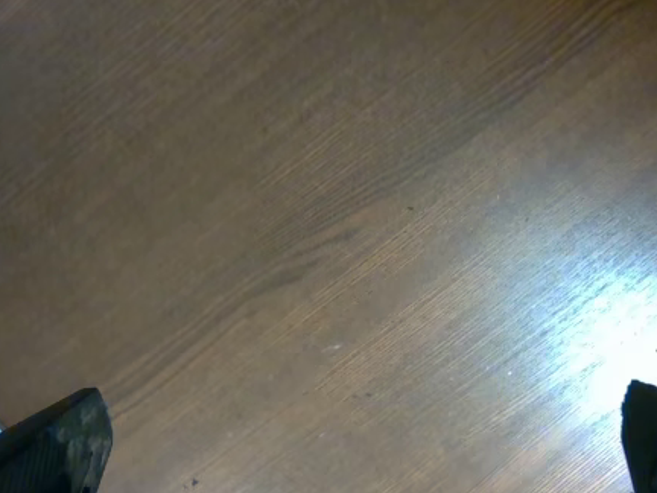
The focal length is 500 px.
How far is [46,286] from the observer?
37.6 cm

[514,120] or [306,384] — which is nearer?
[514,120]

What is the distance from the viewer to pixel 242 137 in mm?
363

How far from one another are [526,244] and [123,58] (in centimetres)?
32.7

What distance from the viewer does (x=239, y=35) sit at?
1.165 feet

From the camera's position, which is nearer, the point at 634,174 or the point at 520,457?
the point at 634,174

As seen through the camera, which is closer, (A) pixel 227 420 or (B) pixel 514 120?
(B) pixel 514 120

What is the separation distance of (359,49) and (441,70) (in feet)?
0.20

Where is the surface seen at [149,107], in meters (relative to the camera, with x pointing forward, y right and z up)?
(0.361, -0.130, 0.101)

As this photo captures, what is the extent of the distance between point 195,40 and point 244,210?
128 millimetres

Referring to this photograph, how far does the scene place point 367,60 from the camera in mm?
355

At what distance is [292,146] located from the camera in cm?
36.3

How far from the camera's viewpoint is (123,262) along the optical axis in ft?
1.22

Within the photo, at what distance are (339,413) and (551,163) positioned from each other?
9.80 inches

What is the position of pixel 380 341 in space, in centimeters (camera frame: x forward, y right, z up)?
(37.8, 4.1, -7.3)

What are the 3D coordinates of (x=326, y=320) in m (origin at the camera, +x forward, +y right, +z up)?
(0.377, -0.001, -0.056)

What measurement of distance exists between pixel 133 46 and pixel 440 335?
31.2 centimetres

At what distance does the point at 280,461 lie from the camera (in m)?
0.39

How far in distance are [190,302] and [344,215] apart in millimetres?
133

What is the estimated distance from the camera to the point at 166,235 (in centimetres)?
37.1

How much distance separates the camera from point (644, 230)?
1.202ft
